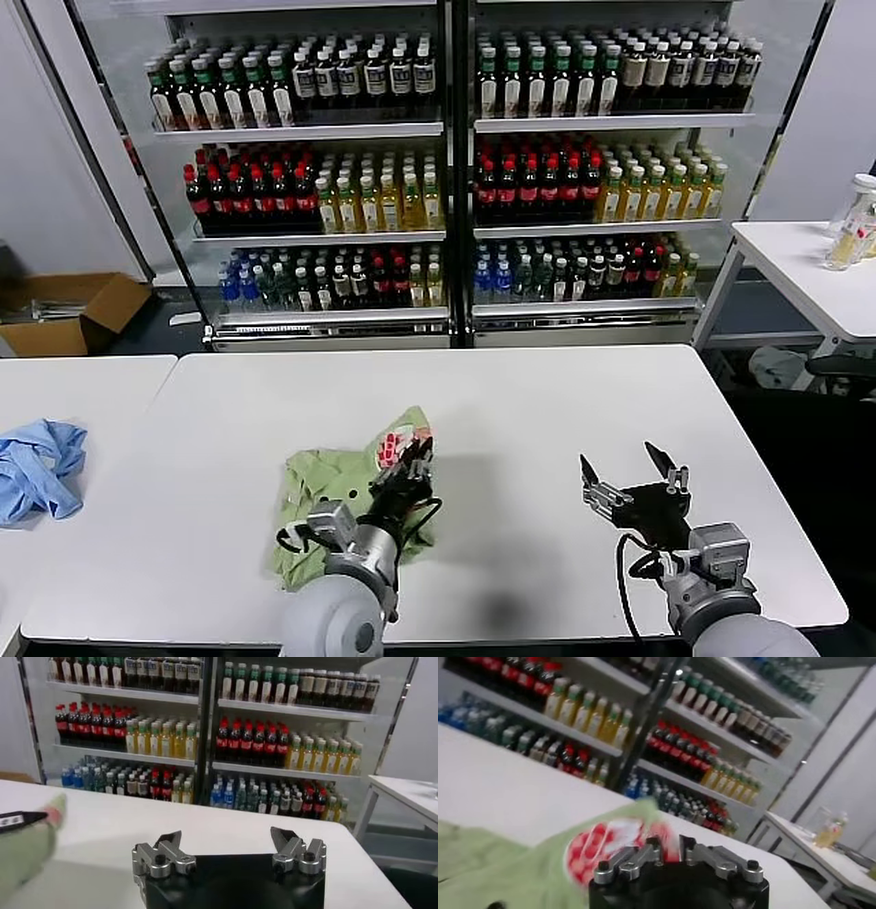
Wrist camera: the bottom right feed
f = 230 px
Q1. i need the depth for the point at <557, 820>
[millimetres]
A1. 365 millimetres.

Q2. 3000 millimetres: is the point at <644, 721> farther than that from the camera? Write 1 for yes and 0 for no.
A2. 0

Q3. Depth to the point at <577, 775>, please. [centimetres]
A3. 124.9 centimetres.

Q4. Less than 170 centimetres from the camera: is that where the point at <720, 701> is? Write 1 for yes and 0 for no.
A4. 1

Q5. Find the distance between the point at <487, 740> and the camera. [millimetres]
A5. 1116 millimetres.

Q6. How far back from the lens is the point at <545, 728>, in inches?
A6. 52.8 inches.

